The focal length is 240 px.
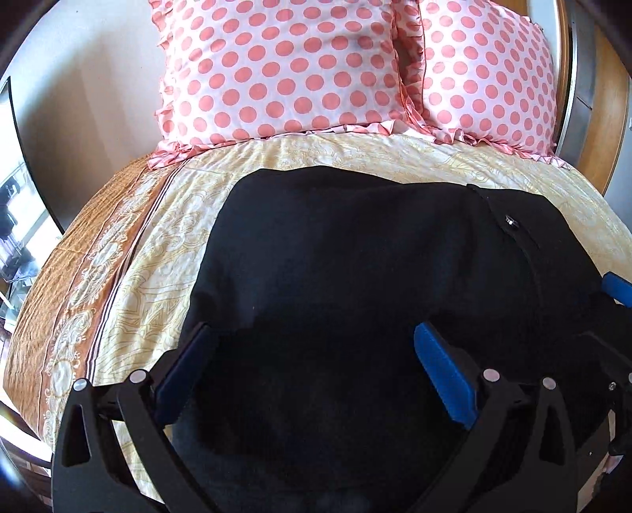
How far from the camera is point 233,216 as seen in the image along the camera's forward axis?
0.540 feet

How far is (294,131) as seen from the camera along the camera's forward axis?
35.7cm

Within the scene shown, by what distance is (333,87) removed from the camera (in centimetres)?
31.0

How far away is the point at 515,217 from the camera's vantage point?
13.0cm

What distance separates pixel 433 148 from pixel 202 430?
402 millimetres

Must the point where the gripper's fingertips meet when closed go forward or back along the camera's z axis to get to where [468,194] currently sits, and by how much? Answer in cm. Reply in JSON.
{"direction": "forward", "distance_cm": 2.0}

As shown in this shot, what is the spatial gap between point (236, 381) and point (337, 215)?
0.347 feet

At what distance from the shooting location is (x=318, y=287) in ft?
0.40

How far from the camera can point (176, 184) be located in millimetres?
281

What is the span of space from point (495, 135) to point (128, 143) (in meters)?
0.85

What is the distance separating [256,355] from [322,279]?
0.05 metres

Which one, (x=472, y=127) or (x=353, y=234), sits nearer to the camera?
(x=353, y=234)

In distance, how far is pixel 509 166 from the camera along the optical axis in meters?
0.28

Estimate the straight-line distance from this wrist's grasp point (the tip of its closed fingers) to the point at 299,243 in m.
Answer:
0.04

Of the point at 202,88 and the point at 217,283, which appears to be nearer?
the point at 217,283

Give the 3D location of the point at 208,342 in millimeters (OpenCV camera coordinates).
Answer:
(-50, 40, 101)

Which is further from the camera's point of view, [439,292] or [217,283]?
[217,283]

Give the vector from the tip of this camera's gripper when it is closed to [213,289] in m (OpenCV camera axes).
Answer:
(-0.061, -0.016, 0.006)

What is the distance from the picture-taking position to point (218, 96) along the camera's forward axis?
0.994 ft

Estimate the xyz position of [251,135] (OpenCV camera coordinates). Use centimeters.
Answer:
(-10.5, -20.2, 35.5)

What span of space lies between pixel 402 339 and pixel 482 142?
0.47 metres

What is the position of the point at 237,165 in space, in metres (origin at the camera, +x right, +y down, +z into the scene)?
(-0.102, -0.122, 0.293)

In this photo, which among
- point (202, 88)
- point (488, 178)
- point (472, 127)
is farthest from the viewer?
point (472, 127)

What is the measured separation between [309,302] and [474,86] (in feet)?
1.53

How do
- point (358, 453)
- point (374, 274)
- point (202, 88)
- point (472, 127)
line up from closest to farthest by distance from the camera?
point (358, 453)
point (374, 274)
point (202, 88)
point (472, 127)

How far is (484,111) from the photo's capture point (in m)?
0.30

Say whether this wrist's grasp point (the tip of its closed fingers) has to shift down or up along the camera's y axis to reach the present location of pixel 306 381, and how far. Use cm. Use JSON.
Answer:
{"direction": "down", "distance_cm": 2.2}
